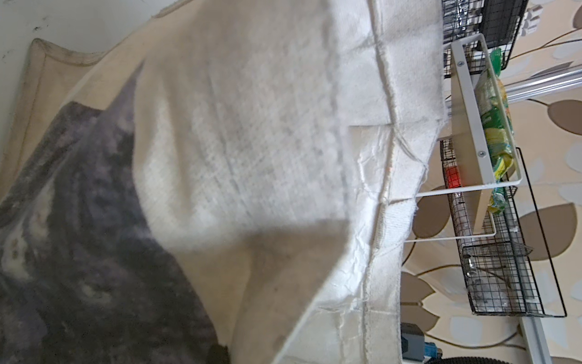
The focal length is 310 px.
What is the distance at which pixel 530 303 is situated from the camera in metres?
0.723

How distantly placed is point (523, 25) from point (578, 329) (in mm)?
578

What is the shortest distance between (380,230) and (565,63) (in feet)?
2.988

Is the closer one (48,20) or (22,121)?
(22,121)

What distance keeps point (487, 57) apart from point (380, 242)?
1.319 ft

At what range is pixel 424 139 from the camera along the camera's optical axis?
152mm

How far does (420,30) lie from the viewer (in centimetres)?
12.0

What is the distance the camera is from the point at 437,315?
0.805m

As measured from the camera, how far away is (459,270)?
2.674 ft

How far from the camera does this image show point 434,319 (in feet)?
2.643

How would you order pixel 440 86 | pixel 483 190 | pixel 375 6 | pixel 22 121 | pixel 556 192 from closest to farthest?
pixel 375 6 < pixel 440 86 < pixel 22 121 < pixel 483 190 < pixel 556 192

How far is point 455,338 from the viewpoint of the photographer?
2.548ft

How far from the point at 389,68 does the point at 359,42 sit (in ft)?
0.062

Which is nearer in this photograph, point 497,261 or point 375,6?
point 375,6

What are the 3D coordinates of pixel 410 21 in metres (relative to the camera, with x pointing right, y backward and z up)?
(0.039, -0.115, 0.051)

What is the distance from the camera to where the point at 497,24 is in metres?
0.479

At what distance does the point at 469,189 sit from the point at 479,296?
372 mm

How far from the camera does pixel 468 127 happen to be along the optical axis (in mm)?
456

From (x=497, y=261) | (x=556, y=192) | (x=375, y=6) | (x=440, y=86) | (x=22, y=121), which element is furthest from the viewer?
(x=556, y=192)

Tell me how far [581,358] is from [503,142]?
53.8 cm

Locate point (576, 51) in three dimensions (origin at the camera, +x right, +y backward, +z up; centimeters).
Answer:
(60.4, -79.9, 26.3)

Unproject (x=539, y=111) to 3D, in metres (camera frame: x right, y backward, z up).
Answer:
(0.588, -0.872, 0.158)

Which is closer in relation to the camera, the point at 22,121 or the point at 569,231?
the point at 22,121
